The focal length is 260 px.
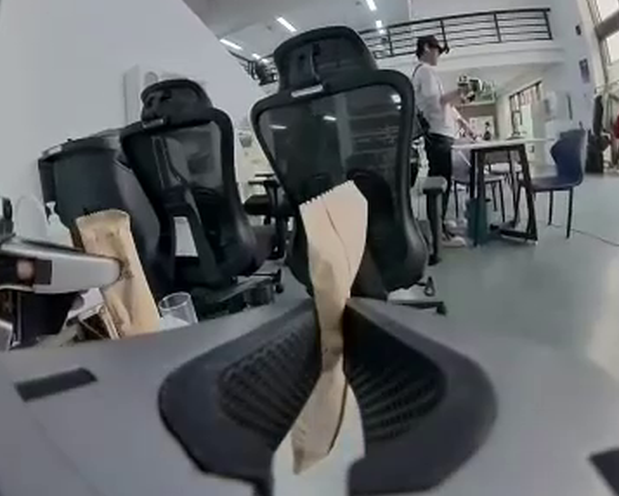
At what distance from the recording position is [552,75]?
10.769 feet

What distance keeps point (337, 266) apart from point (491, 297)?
1497mm

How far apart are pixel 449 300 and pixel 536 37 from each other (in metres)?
6.10

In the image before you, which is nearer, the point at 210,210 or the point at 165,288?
the point at 210,210

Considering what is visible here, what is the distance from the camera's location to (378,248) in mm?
794

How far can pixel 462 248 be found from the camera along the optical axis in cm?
181.2

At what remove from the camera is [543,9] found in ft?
8.60

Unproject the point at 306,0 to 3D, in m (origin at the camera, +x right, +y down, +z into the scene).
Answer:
(-0.198, -5.299, 4.087)

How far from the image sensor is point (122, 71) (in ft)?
6.26

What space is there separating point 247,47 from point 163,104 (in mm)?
6512

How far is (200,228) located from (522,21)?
22.154ft

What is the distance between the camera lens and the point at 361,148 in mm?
681

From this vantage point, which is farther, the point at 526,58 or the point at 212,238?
the point at 526,58

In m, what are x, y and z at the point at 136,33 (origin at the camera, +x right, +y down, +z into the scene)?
(-1.959, -2.122, 1.933)

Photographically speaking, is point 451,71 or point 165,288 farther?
point 451,71

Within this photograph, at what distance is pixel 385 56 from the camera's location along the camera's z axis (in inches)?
178.06

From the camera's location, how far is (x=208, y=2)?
4.23m

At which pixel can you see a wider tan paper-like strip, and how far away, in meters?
(332,255), 0.105 meters
